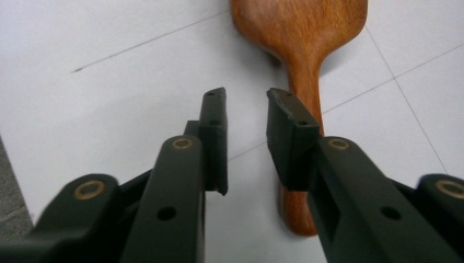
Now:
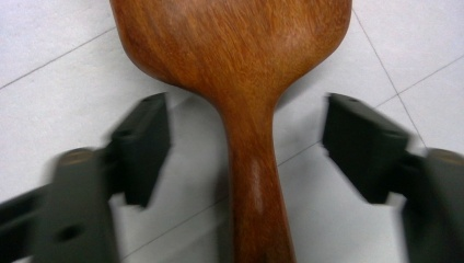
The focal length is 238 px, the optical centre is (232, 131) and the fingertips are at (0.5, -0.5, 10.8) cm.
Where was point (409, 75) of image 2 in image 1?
[402, 66]
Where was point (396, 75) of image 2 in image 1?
[393, 65]
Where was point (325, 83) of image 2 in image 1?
[347, 66]
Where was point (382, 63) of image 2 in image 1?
[383, 57]
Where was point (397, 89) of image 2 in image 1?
[394, 74]
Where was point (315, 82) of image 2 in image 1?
[340, 65]
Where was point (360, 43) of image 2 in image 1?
[368, 43]
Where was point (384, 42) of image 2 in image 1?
[385, 43]
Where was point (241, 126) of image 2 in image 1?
[301, 72]
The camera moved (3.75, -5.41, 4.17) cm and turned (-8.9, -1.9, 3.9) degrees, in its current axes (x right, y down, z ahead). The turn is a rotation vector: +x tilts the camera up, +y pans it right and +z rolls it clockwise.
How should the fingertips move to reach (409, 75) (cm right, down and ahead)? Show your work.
In image 1: (402, 66)
Lens distortion: small
Without the rotation = (402, 66) rotated by (8.9, 1.9, -3.9) degrees = (419, 9)
Parallax in y = 9 − 75 = -66 px
Pixels from centre = 9 − 131 = -122 px
Depth = (focal length × move down − pixels from centre × move ahead) ÷ parallax = (238 × (-5.41) − (-122) × 4.17) ÷ (-66) = (-1287.58 − (-508.74)) ÷ (-66) = -778.84 ÷ (-66) = 11.8 cm
Right of the camera = (x − centre x) × depth ÷ focal length = (409 − 232) × 11.8 ÷ 238 = 8.8 cm
Down from the camera = (y − centre y) × depth ÷ focal length = (75 − 131) × 11.8 ÷ 238 = -2.8 cm
Offset = (right, down, depth) − fingertips = (8.8, -2.8, 11.8) − (0.5, -0.5, 10.8) = (8.3, -2.3, 1.0) cm
Between the fingers? no
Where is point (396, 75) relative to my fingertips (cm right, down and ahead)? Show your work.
In image 1: (393, 65)
Lens distortion: small
Without the rotation = (393, 65) rotated by (8.9, 1.9, -3.9) degrees = (409, 8)
Parallax in y = 8 − 75 = -67 px
Pixels from centre = 8 − 131 = -123 px
Depth = (focal length × move down − pixels from centre × move ahead) ÷ parallax = (238 × (-5.41) − (-123) × 4.17) ÷ (-67) = (-1287.58 − (-512.91)) ÷ (-67) = -774.67 ÷ (-67) = 11.6 cm
Right of the camera = (x − centre x) × depth ÷ focal length = (396 − 232) × 11.6 ÷ 238 = 8.0 cm
Down from the camera = (y − centre y) × depth ÷ focal length = (75 − 131) × 11.6 ÷ 238 = -2.7 cm
Offset = (right, down, depth) − fingertips = (8.0, -2.7, 11.6) − (0.5, -0.5, 10.8) = (7.5, -2.2, 0.8) cm
Between the fingers? no
